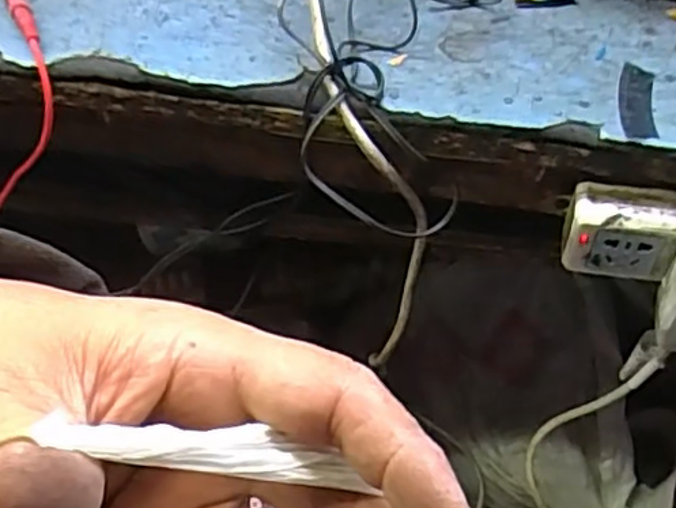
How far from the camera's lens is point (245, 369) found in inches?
7.77

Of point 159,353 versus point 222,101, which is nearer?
point 159,353

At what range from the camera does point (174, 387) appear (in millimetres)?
197

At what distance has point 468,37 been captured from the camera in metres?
0.418

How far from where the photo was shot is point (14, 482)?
0.462 feet

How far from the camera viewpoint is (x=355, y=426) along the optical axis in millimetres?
189

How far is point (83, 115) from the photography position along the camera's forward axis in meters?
0.433

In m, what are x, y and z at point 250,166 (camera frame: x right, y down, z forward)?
(-0.049, -0.049, 0.456)

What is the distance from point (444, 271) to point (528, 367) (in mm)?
143

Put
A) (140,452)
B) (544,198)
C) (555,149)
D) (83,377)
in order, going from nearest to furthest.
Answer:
(140,452) < (83,377) < (555,149) < (544,198)

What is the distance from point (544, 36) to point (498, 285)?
18.60 inches

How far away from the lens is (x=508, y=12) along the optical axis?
42.8 cm

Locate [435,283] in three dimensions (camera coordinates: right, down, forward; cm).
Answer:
(11.2, 3.4, 87.1)

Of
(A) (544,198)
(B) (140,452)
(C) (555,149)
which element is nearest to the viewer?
(B) (140,452)

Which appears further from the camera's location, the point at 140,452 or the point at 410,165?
the point at 410,165

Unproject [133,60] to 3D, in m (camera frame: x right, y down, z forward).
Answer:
(-0.101, -0.096, 0.404)

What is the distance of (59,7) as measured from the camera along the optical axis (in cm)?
43.9

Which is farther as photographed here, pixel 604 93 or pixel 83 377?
pixel 604 93

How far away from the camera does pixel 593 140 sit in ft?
1.219

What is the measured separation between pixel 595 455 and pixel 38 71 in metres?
0.668

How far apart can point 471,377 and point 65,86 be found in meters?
0.570

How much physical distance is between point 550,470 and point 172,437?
2.375 ft

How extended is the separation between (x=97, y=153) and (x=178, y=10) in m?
0.103
